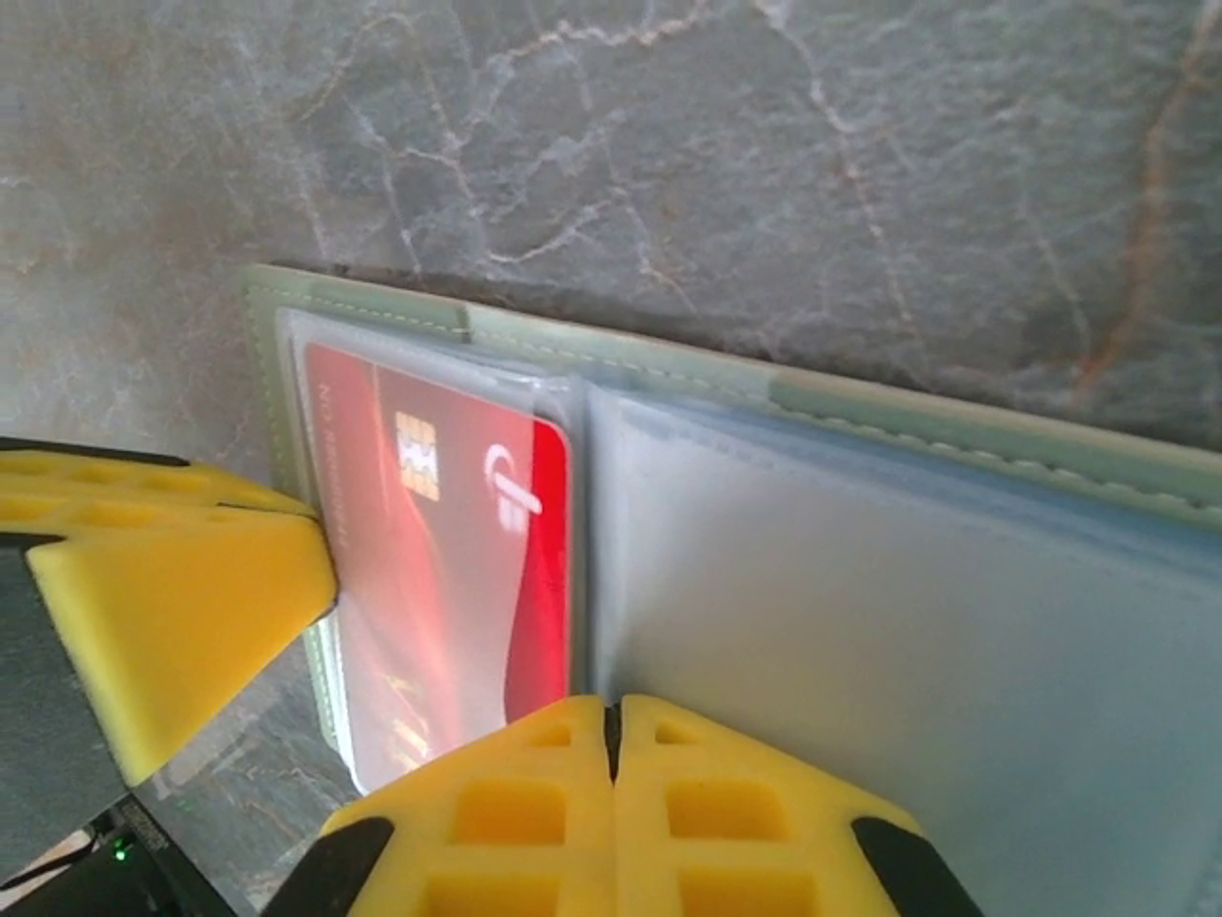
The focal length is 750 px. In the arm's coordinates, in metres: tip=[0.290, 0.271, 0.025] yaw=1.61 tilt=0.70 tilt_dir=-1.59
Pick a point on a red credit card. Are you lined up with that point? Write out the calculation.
Red credit card: pixel (443, 482)
Going straight down, the gripper lands at: (627, 728)
Error right in the picture: about -0.033 m
Error up in the picture: about 0.023 m
Picture right, in the arm's axes = (cos(yaw), sin(yaw)) = (cos(1.61), sin(1.61)) = (-0.039, 0.999)
Picture up, in the arm's axes = (-sin(yaw), cos(yaw)) = (-0.999, -0.039)
Move = error right * picture right + error up * picture up = -0.033 * (-0.039, 0.999) + 0.023 * (-0.999, -0.039) = (-0.022, -0.034) m
Target = tip + move = (0.290, 0.271) + (-0.022, -0.034) = (0.268, 0.237) m
Distance to move = sqrt((-0.022)^2 + (-0.034)^2) = 0.040 m
Lined up (within 0.02 m)? 0.040 >= 0.02, so no
